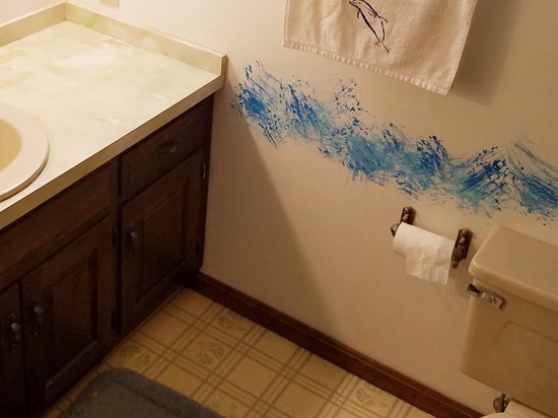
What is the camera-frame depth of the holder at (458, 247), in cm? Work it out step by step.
Edge pixels: (399, 215), (469, 253)
Real size parallel to the image plane ≈ 18.7 cm
Size in pixels = √((469 - 399)² + (253 - 215)²) = 80 px
Focal length ≈ 780 px
Distance from the camera = focal length · real size / size in pixels = 780 · 18.7 / 80 = 182.3 cm
